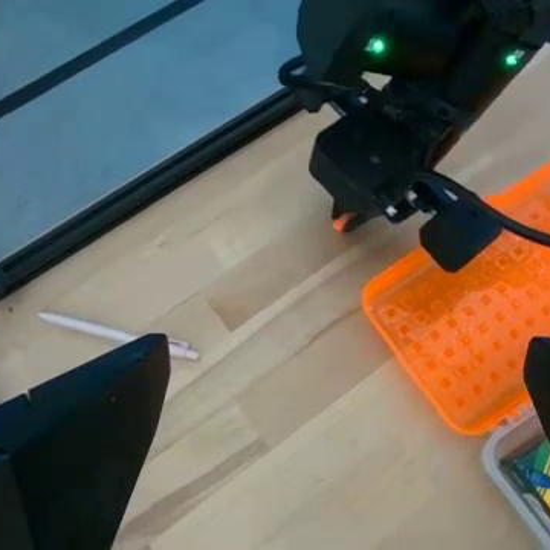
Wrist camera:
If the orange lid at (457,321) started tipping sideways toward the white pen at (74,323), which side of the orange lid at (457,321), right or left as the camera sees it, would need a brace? left
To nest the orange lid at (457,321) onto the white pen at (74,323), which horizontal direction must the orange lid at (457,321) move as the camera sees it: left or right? left
